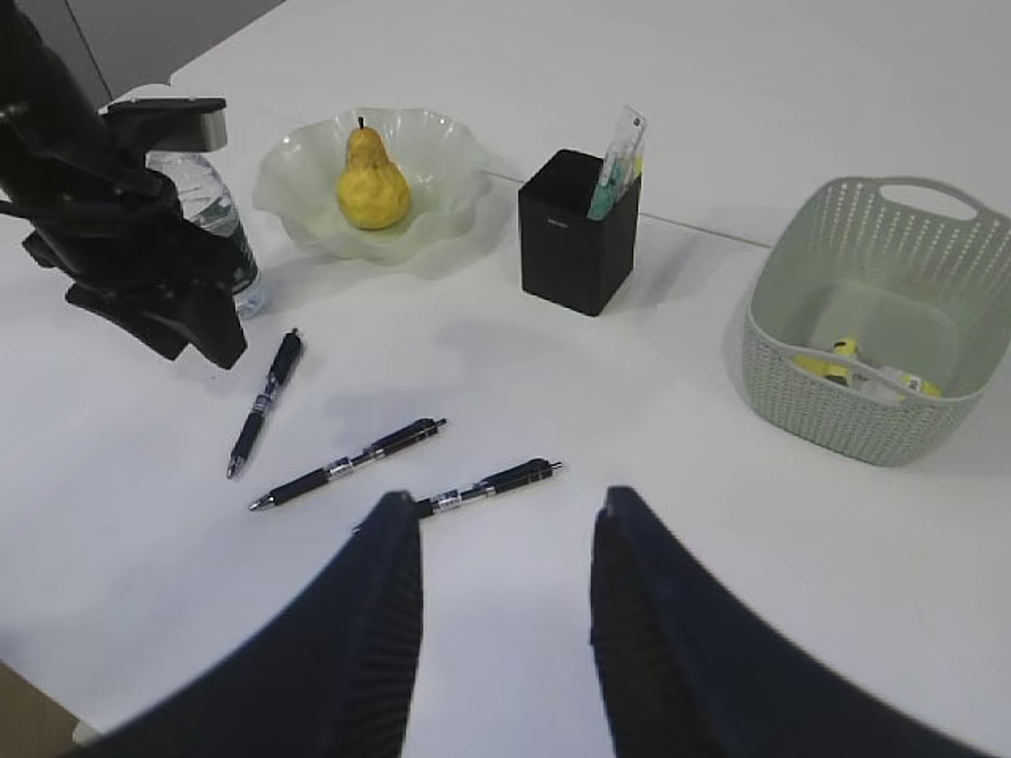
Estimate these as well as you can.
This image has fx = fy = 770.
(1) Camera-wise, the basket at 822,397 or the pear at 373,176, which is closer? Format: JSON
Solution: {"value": "basket"}
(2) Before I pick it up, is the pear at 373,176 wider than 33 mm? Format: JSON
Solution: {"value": true}
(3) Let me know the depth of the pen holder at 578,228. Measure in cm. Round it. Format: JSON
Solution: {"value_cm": 59}
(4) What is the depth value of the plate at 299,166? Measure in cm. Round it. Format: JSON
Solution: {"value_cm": 76}
